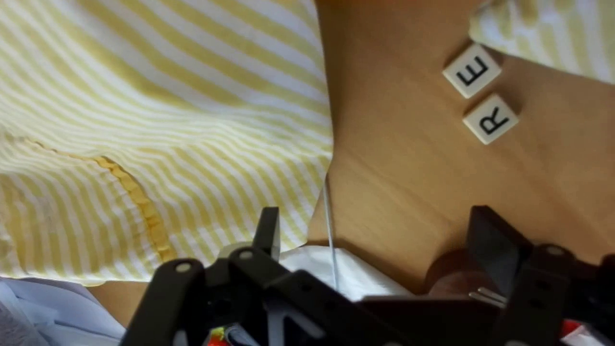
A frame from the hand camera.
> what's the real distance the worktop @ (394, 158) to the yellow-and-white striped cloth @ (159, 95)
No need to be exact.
My estimate is 13 cm.
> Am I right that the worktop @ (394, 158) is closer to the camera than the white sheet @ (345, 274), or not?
yes
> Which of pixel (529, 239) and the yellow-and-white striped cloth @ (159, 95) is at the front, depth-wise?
Should be the yellow-and-white striped cloth @ (159, 95).
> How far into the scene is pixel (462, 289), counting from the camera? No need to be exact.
I'd say 20 cm.
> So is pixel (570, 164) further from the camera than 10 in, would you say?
no
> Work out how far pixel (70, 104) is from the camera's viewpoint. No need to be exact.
10 cm.
